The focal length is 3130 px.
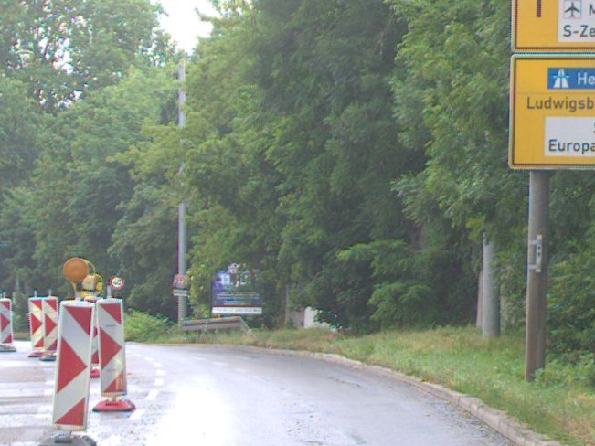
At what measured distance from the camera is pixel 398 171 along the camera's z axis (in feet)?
238

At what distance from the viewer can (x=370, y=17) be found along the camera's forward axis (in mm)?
70157

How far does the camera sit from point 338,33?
72.1 metres

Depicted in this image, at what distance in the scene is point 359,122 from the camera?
7275cm

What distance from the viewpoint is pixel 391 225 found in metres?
74.3

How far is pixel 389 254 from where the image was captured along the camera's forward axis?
2921 inches

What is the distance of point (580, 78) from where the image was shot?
38.2m

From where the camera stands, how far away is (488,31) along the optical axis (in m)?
55.9

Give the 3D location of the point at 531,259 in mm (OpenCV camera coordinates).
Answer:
(4199, 637, 56193)

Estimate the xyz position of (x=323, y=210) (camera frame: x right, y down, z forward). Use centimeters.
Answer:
(63, -30, 7830)

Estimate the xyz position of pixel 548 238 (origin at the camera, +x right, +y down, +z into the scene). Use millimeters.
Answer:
(4527, 286, 56233)

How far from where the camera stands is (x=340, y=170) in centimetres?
7415
